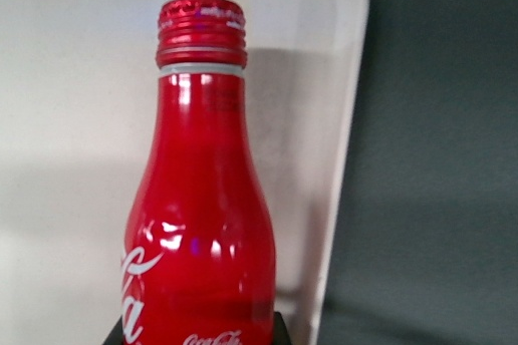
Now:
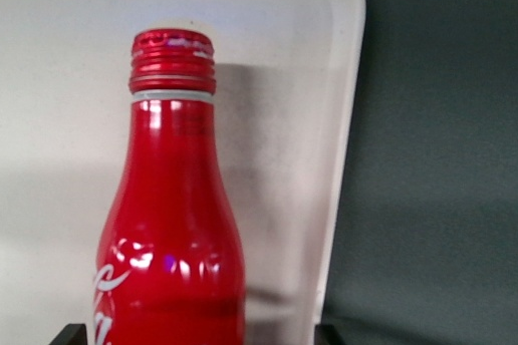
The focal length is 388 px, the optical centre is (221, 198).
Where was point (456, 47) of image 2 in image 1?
[458, 39]
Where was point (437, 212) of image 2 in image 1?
[437, 201]
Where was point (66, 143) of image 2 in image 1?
[75, 133]
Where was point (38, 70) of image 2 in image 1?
[48, 62]
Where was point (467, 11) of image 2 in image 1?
[469, 4]
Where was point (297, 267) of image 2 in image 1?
[300, 255]
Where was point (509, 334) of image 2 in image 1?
[507, 322]
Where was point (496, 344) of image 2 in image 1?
[494, 332]
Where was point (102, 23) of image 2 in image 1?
[111, 16]
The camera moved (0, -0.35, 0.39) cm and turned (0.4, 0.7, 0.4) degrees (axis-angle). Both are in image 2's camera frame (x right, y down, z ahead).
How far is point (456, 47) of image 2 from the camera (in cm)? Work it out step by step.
Match in image 1: (458, 39)
Lens distortion: small
Corrected for the turn = (458, 39) rotated by (-0.4, -0.7, -0.4) degrees = (450, 42)
Disparity in x = 450 - 456 = -6 px, too small to triangulate
Depth by eye ≈ 14.7 cm
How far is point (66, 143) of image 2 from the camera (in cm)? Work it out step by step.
Match in image 1: (75, 133)
Lens distortion: small
Corrected for the turn = (75, 133) rotated by (-0.4, -0.7, -0.4) degrees = (69, 137)
Disparity in y = 137 - 143 = -6 px, too small to triangulate
Depth by eye ≈ 17.3 cm
